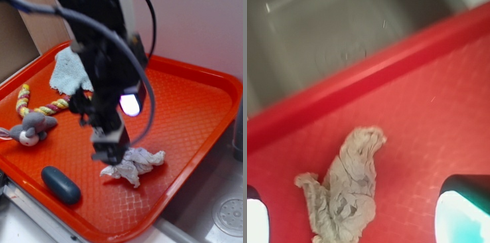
- Is the camera closer to the white paper @ <343, 197> than to the surface at <285, 66>?
- Yes.
- am i right that the surface at <355, 168> is further from camera than the surface at <261, 29>
- No.
- Guess how far the surface at <393, 159> is from the lens.
- That's 143 mm.
- Along the viewing direction, how far away is the surface at <279, 12>?
- It's about 192 mm away.
- Is the surface at <347, 105> at less than 98 mm from the camera?
- No.
- How much distance lies between the white paper @ <343, 197> and the surface at <261, 29>, point to point?
- Looks like 170 mm.
- What's the camera depth reading for the surface at <363, 134>?
- Around 123 mm.
- The surface at <355, 168> and the surface at <285, 66>: distance?
- approx 123 mm
